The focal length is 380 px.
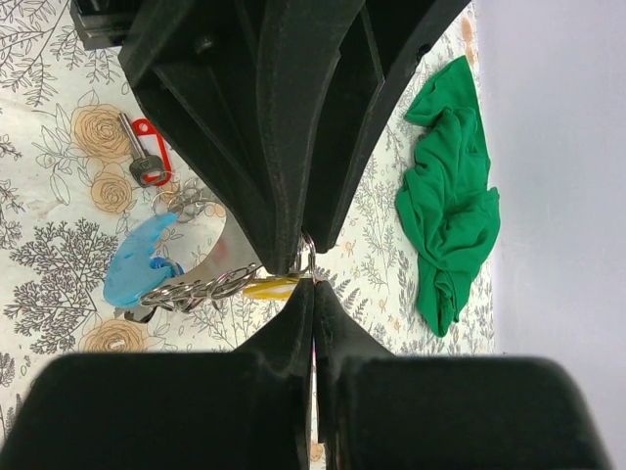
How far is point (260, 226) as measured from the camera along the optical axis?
12.8 cm

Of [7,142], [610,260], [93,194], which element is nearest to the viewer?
[7,142]

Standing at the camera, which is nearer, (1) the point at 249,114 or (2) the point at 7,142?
(1) the point at 249,114

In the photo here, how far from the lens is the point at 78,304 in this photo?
0.244 m

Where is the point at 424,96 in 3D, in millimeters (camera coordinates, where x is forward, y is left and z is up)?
(514, -146, 193)

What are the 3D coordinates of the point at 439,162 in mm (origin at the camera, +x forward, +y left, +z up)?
(467, -150, 94)

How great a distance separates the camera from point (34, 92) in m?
0.231

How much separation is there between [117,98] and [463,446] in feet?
0.978

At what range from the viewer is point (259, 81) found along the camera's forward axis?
0.076 metres

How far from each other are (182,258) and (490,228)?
1.303 ft

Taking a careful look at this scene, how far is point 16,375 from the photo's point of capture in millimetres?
222

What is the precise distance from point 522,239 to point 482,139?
0.185 m

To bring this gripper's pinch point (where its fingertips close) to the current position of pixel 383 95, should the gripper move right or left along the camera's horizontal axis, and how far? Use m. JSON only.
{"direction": "right", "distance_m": 0.019}

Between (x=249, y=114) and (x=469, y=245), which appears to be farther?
(x=469, y=245)

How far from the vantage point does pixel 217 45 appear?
0.097m

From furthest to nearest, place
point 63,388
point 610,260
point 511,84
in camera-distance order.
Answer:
point 511,84 → point 610,260 → point 63,388

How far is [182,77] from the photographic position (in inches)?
4.09

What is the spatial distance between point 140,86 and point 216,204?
199 millimetres

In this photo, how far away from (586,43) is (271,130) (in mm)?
667

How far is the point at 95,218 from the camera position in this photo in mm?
251

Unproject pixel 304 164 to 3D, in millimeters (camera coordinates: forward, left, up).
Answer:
(103, 3, 20)

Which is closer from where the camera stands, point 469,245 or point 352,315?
point 352,315

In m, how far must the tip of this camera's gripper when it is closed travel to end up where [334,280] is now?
0.251

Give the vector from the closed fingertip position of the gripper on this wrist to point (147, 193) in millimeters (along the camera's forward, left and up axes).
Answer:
(124, 121, 52)

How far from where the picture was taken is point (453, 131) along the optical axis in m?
0.471

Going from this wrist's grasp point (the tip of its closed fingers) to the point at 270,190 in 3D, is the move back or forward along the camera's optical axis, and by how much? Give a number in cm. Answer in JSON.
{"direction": "back", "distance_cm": 3.8}

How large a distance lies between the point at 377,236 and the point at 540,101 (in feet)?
1.267
